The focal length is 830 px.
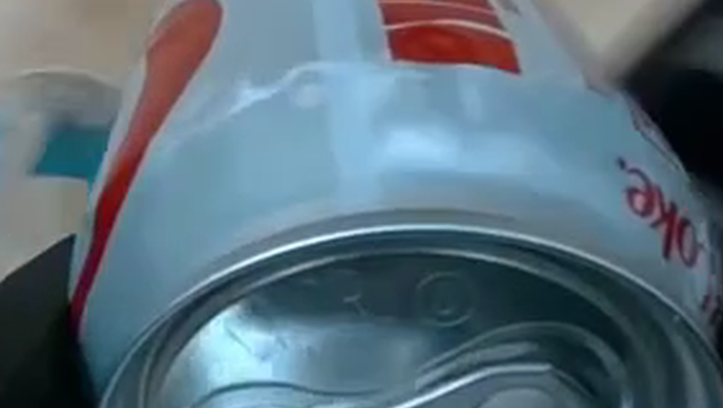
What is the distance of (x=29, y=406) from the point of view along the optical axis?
70 millimetres

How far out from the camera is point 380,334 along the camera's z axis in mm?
81

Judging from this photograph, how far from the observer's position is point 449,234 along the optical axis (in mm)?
71

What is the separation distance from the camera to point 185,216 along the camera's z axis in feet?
0.242

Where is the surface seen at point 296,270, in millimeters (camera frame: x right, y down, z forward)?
(-6, 6, 73)

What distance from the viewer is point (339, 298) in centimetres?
7.7

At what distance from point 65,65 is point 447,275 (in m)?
0.205

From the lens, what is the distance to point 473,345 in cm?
8.2

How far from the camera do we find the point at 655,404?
0.083 metres

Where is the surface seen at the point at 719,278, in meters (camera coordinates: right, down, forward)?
(0.033, 0.007, 0.086)

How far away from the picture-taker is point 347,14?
0.085 meters

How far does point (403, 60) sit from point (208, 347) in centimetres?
3.3

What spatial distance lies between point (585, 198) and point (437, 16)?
0.93 inches

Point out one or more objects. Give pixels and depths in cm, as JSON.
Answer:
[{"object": "silver Diet Coke can", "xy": [390, 224], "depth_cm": 7.0}]
